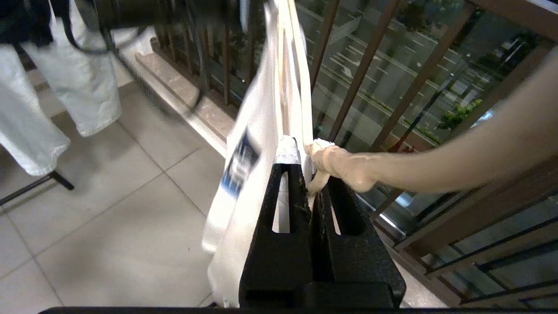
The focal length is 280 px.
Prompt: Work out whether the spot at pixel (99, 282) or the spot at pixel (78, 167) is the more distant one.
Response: the spot at pixel (78, 167)

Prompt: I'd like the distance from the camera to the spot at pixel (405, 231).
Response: roughly 91 cm

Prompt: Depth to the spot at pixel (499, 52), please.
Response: roughly 47 cm

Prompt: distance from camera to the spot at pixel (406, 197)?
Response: roughly 83 cm

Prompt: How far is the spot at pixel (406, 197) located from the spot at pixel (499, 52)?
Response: roughly 47 cm

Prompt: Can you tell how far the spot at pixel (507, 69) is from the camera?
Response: roughly 48 cm

